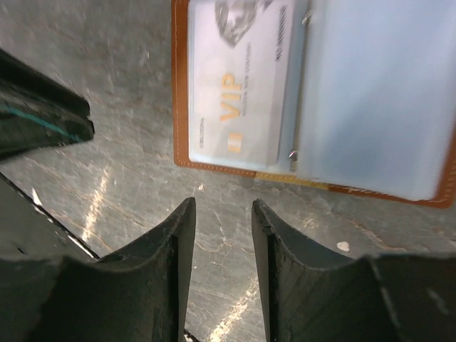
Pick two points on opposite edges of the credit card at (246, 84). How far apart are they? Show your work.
Actual size ≈ 5.7 cm
Endpoints: (189, 83), (285, 85)
Size in pixels = √((285 - 189)² + (85 - 83)²) = 96 px
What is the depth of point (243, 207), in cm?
18.7
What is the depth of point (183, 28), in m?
0.165
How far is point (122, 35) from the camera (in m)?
0.186
